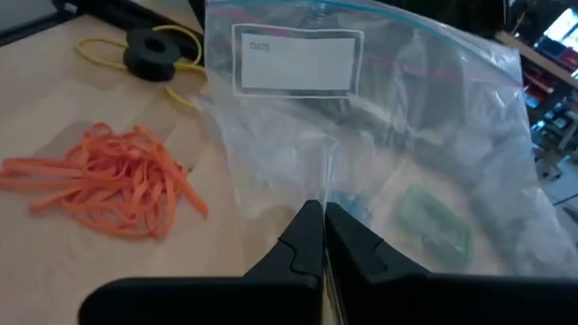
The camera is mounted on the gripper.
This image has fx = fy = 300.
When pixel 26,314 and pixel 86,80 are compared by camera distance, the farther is pixel 86,80.
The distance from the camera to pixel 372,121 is 12.7 cm.
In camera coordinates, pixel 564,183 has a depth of 342.0 cm.
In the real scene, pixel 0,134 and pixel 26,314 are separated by 16.6 cm, point to point.
